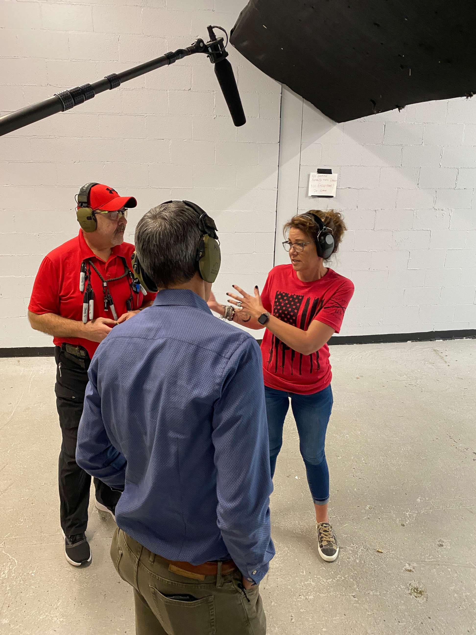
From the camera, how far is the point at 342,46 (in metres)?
2.29

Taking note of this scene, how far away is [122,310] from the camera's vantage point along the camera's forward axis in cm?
171

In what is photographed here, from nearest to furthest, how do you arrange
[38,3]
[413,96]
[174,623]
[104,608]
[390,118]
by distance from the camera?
1. [174,623]
2. [104,608]
3. [413,96]
4. [38,3]
5. [390,118]

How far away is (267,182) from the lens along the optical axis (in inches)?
145

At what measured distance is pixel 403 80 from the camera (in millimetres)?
2301

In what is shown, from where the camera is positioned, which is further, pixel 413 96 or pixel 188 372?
pixel 413 96

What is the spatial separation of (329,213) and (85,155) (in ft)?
8.30

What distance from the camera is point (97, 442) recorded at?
97 cm

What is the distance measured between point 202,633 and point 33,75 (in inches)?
149

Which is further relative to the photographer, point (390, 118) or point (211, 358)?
point (390, 118)

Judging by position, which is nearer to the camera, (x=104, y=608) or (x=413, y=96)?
(x=104, y=608)

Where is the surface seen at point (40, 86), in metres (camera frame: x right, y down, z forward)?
(-1.57, -1.83, 3.21)

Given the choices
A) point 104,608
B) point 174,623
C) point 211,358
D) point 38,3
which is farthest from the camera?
point 38,3

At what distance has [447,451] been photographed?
2570 mm

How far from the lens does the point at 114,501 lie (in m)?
1.86

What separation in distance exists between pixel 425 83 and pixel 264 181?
1653mm

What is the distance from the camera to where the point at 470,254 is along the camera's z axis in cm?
413

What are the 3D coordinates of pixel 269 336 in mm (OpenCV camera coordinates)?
(141, 85, 1808)

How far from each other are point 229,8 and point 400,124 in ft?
5.85

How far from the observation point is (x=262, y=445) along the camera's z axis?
0.85 m

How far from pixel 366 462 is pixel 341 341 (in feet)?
6.18

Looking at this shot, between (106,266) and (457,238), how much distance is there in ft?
12.1

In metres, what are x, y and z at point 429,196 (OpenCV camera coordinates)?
(1.86, -1.17, 3.92)
